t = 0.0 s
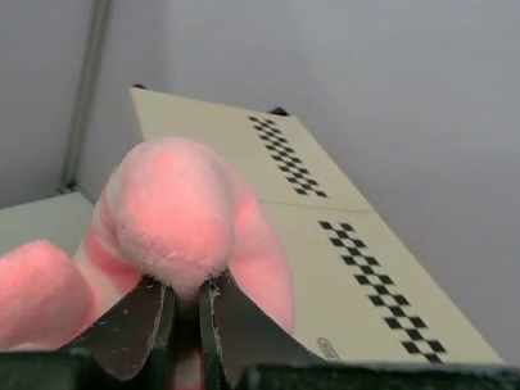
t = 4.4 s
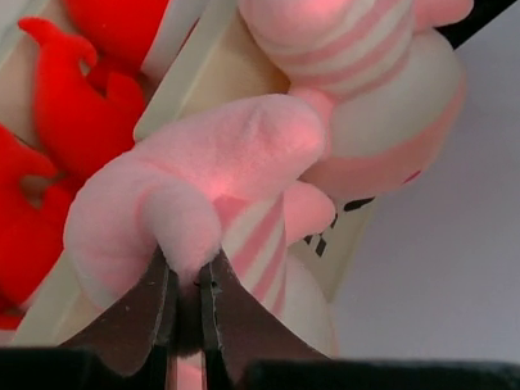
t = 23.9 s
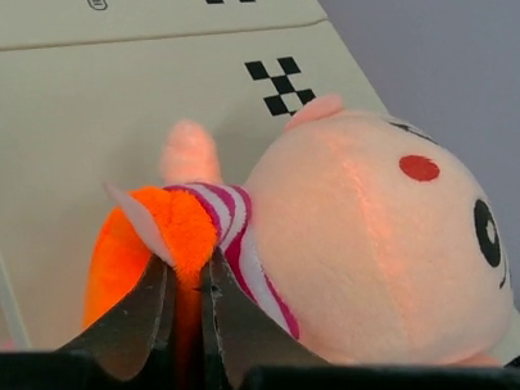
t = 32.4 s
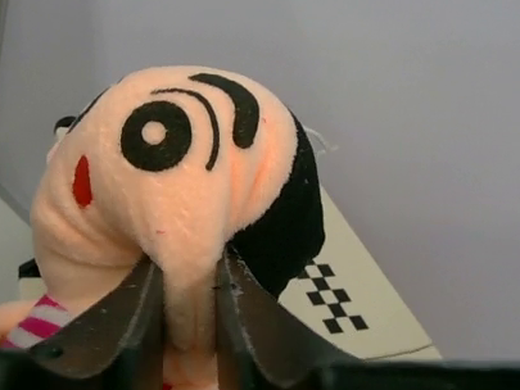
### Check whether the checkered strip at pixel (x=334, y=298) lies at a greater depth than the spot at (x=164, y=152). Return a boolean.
True

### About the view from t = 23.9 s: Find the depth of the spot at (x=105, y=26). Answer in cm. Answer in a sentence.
The camera depth at the spot at (x=105, y=26) is 25.5 cm.

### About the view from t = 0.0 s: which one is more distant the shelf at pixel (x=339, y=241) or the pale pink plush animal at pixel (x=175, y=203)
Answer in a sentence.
Of the two, the shelf at pixel (x=339, y=241) and the pale pink plush animal at pixel (x=175, y=203), the farther is the shelf.

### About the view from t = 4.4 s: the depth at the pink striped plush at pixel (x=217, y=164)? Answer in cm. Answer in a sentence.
The z-distance from the camera to the pink striped plush at pixel (x=217, y=164) is 15.4 cm.

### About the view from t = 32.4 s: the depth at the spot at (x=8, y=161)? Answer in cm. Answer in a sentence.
As far as I can tell, the spot at (x=8, y=161) is 86.1 cm from the camera.

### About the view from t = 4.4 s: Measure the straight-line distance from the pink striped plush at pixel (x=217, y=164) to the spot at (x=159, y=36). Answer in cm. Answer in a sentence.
Taking depth into account, the pink striped plush at pixel (x=217, y=164) and the spot at (x=159, y=36) are 27.2 cm apart.

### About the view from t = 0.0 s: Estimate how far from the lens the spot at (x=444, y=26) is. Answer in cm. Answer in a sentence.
The spot at (x=444, y=26) sits 64.6 cm from the camera.

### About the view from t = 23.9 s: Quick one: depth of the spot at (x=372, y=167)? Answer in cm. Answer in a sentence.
From the lens, the spot at (x=372, y=167) is about 17.1 cm away.

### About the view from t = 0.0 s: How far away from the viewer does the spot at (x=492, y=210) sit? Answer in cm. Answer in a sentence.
The camera is separated from the spot at (x=492, y=210) by 65.9 cm.

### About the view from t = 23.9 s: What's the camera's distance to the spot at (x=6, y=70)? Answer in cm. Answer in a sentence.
Looking through the camera, the spot at (x=6, y=70) is about 21.3 cm away.

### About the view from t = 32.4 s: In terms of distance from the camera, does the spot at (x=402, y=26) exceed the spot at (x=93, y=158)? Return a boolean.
True

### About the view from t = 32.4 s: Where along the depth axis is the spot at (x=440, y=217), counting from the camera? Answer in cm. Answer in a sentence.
The z-distance from the camera to the spot at (x=440, y=217) is 53.6 cm.

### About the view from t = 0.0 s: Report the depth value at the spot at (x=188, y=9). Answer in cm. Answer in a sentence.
The image puts the spot at (x=188, y=9) at a depth of 87.4 cm.

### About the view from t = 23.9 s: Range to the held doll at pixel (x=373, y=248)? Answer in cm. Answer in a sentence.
In camera coordinates, the held doll at pixel (x=373, y=248) has a depth of 16.2 cm.

